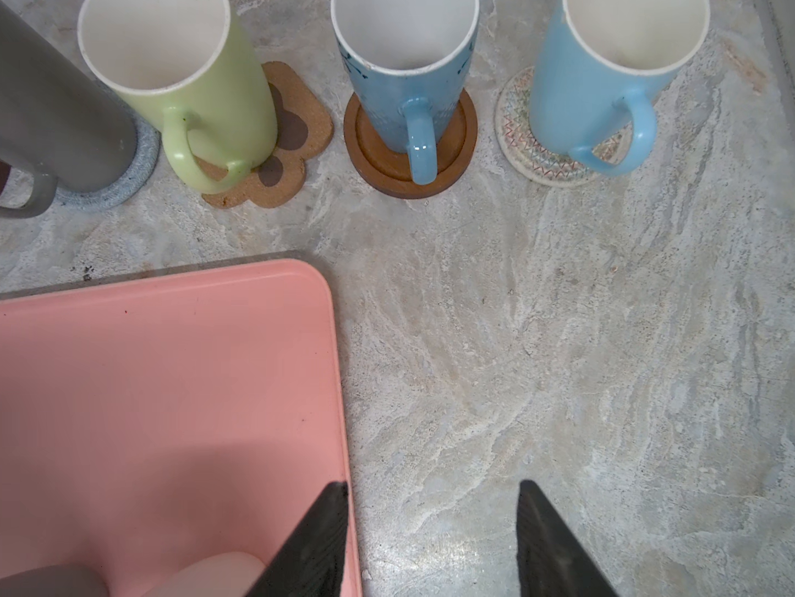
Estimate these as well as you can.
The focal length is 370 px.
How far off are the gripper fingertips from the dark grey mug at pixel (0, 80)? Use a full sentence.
Measured from the fingertips, the dark grey mug at pixel (0, 80) is 12.4 in away.
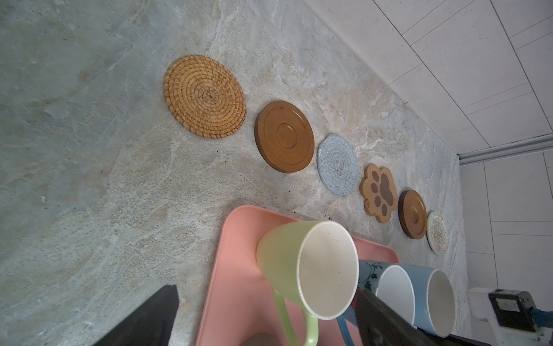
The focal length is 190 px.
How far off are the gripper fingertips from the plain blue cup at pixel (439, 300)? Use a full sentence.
Measured from the fingertips, the plain blue cup at pixel (439, 300) is 13.2 in away.
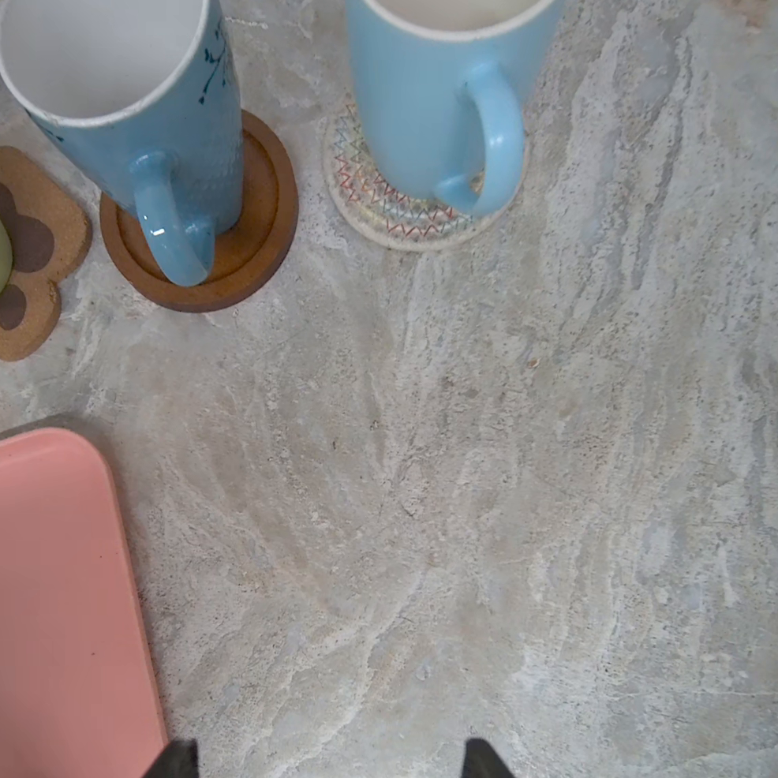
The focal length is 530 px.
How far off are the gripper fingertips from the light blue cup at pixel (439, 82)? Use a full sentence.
Measured from the fingertips, the light blue cup at pixel (439, 82) is 8.3 in away.
